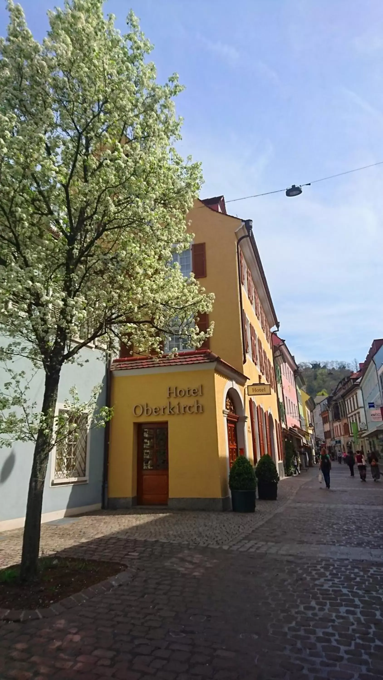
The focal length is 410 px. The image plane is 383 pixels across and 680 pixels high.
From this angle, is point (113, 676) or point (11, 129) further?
point (11, 129)

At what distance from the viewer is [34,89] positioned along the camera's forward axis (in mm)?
5328

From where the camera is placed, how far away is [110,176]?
17.4ft

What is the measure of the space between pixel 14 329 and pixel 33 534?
8.39 feet

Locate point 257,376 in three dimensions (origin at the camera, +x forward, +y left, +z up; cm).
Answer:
(1847, -296, -162)

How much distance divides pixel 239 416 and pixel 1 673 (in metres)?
11.7

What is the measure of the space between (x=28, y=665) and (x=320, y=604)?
286cm

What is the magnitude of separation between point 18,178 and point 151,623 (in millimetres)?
5079

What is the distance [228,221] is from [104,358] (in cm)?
1029

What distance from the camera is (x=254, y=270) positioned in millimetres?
20141

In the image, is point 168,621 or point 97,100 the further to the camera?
point 97,100

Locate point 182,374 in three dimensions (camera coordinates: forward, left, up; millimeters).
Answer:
(11766, 269, -976)

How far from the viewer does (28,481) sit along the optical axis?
9.08 meters

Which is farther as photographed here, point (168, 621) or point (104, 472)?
point (104, 472)

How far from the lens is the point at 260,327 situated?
870 inches

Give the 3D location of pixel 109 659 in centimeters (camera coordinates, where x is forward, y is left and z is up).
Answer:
(327, 65, -253)

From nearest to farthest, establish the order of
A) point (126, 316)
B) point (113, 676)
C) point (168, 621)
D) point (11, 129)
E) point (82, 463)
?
point (113, 676) < point (168, 621) < point (11, 129) < point (126, 316) < point (82, 463)

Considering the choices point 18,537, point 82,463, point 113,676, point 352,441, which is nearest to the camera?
point 113,676

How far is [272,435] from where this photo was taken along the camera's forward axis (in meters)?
22.2

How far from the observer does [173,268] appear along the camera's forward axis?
280 inches

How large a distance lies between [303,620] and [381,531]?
5.13 metres

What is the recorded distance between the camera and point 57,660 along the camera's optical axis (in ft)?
10.7

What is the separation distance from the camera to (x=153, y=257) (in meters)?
6.36
